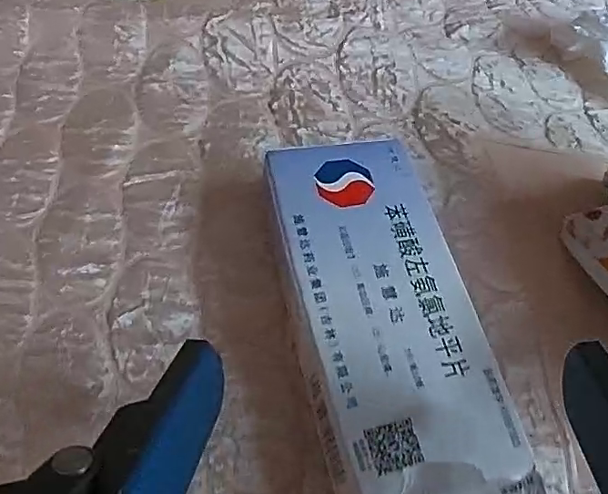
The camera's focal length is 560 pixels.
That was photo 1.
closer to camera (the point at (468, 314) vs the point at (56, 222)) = point at (468, 314)
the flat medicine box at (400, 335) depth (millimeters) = 143
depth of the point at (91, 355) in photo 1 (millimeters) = 157
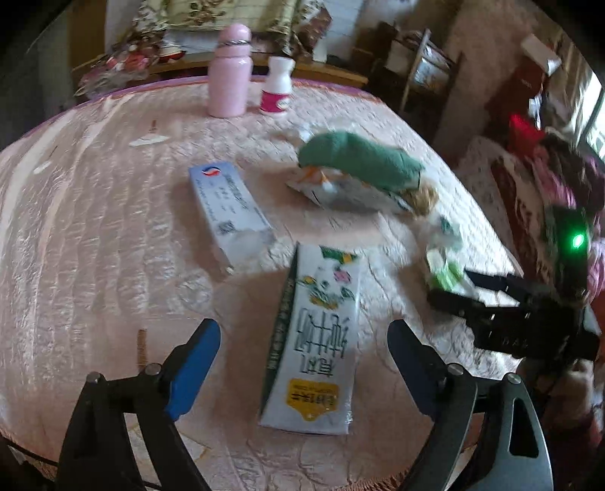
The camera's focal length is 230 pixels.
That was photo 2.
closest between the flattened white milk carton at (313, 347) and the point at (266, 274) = flattened white milk carton at (313, 347)
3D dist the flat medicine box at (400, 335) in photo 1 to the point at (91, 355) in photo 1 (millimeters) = 90
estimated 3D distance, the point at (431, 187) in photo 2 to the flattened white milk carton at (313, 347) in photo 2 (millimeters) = 239
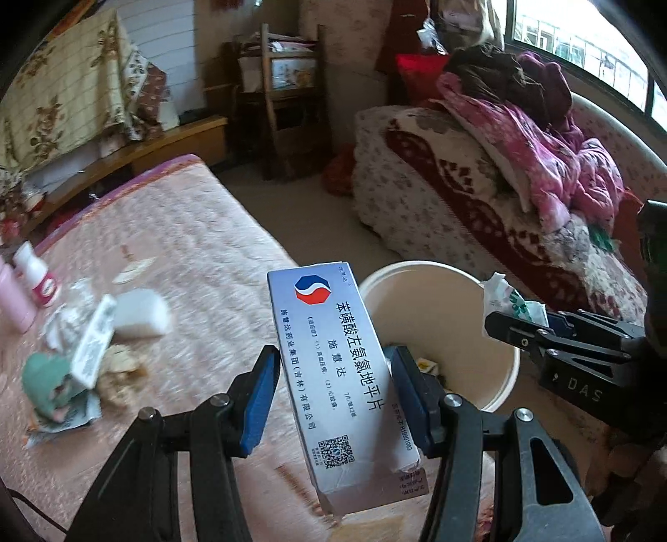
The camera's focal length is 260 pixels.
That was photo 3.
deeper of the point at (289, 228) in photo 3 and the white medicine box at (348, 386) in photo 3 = point at (289, 228) in photo 3
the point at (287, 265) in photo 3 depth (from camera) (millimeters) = 276
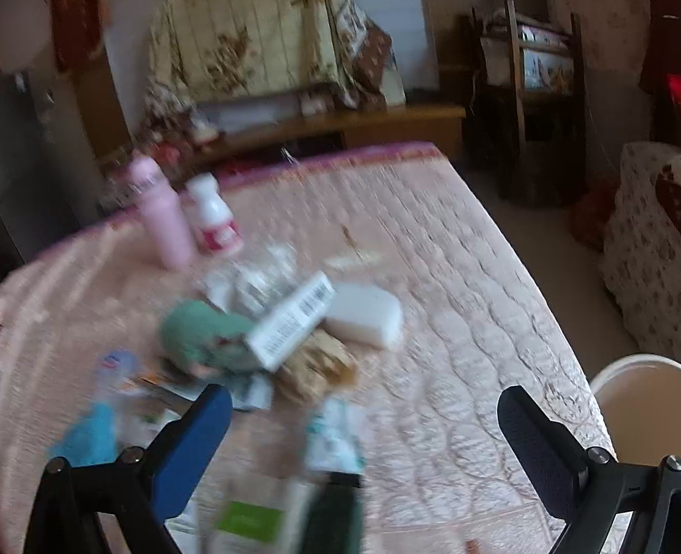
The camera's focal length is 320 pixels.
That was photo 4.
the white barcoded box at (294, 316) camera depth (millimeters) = 241
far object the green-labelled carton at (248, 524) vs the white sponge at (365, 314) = white sponge
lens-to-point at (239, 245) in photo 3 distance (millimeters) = 297
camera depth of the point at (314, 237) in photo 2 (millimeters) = 213
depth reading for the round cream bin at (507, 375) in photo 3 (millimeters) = 284
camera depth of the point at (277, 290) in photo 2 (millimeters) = 177
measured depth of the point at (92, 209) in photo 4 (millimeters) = 1760
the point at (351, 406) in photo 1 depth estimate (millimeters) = 134
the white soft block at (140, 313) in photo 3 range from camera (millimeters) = 189
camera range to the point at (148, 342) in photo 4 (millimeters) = 321
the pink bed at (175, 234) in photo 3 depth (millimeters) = 315
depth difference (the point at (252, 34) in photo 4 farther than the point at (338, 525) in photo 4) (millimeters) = 1010
